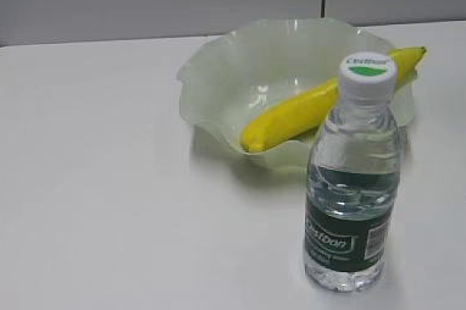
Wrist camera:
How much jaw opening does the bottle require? 5.5cm
